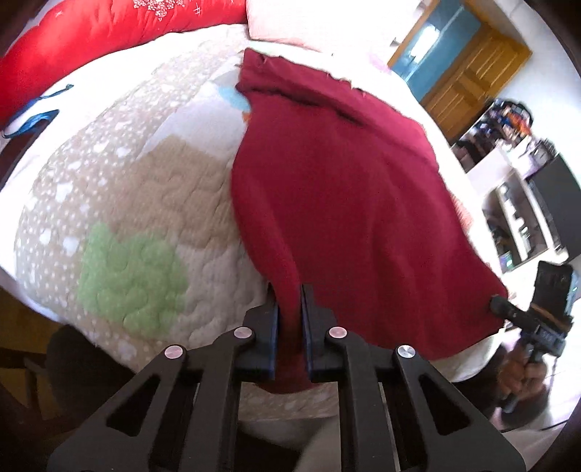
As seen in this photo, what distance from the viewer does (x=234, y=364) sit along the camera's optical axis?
0.062m

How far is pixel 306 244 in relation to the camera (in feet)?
0.545

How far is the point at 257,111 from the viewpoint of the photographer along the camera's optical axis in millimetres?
221

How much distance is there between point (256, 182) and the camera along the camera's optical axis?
17.1cm

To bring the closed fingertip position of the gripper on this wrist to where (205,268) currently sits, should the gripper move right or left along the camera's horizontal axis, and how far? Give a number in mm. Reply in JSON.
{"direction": "left", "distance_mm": 54}

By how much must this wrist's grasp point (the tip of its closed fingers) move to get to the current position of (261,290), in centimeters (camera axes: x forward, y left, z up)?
(1.9, 1.8, -0.2)

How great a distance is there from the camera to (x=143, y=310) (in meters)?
0.112

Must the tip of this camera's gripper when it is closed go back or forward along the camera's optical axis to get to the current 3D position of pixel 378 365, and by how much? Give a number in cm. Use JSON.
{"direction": "back", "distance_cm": 6.5}

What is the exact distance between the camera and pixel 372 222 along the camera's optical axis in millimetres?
193

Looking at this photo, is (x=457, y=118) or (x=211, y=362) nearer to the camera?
(x=211, y=362)

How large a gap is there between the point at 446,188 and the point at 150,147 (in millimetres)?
416

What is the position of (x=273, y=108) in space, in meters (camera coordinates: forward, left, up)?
(0.231, 0.016, 0.151)

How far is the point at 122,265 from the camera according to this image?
11.4 cm

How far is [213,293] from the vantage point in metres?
0.136

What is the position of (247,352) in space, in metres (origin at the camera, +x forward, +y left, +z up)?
(0.071, 0.014, -0.041)

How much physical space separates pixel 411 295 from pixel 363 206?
3.64 inches

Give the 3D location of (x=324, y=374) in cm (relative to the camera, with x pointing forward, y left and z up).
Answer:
(6.5, -1.2, -4.7)

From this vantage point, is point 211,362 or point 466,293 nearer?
point 211,362

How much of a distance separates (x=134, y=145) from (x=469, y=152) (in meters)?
2.516

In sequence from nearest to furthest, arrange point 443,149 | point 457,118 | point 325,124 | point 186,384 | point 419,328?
1. point 186,384
2. point 419,328
3. point 325,124
4. point 443,149
5. point 457,118

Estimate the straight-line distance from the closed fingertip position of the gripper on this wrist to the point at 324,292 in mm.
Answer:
37

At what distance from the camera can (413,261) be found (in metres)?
0.195

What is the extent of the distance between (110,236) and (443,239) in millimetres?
339

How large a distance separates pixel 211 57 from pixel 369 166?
1.094 ft

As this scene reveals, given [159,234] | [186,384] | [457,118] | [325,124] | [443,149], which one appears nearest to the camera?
[186,384]

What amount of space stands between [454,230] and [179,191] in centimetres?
33.6

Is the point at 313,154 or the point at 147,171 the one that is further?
the point at 313,154
